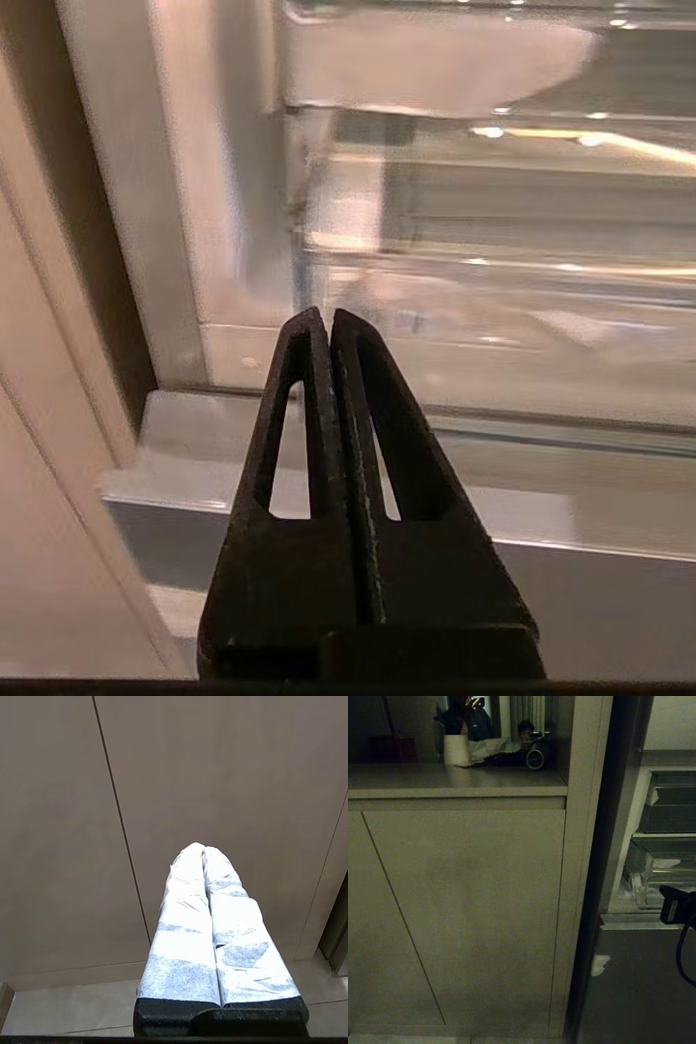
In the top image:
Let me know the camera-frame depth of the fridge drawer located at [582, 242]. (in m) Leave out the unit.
0.259
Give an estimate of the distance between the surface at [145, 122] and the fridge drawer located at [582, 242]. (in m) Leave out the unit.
0.174
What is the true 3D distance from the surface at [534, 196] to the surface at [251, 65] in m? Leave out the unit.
0.117
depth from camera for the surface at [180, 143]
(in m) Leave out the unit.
0.215
